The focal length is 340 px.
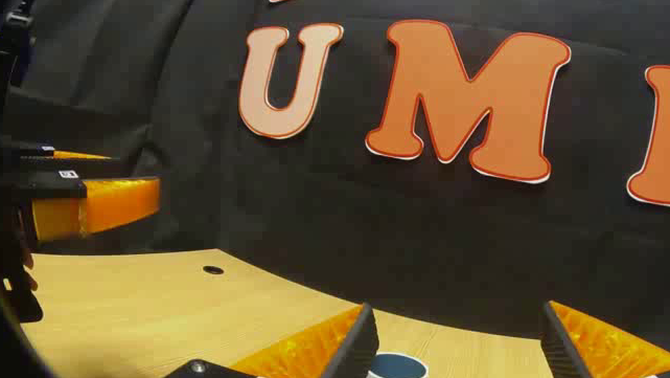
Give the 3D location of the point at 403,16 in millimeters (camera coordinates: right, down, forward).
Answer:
(118, -411, 613)

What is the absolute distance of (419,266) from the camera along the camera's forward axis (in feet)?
2.166

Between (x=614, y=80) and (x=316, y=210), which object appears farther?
(x=316, y=210)

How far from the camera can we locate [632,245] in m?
0.430

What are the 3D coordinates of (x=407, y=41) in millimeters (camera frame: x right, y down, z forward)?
(127, -337, 609)

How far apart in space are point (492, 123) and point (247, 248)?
71.9 centimetres

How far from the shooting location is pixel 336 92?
2.321 ft

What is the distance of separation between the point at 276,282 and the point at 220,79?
2.085 ft

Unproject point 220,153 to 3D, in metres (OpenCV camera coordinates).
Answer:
(-0.341, -0.105, 0.928)

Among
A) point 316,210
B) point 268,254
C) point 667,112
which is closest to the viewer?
point 667,112

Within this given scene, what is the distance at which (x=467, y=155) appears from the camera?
58.0 cm

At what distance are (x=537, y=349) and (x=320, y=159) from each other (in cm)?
63.9

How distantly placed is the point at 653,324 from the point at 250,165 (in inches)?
40.96

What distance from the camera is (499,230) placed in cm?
56.7

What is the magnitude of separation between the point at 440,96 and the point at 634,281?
576 millimetres

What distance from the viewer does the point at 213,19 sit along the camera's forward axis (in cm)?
86.2

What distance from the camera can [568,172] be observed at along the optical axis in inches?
19.14

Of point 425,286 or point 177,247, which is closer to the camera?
point 425,286

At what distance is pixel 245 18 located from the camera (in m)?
0.858

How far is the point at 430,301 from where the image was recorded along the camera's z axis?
25.95 inches

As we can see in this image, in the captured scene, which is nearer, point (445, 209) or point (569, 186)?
point (569, 186)

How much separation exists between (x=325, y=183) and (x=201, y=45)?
62.6 centimetres

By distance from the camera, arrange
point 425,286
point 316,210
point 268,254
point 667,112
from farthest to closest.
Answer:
1. point 268,254
2. point 316,210
3. point 425,286
4. point 667,112
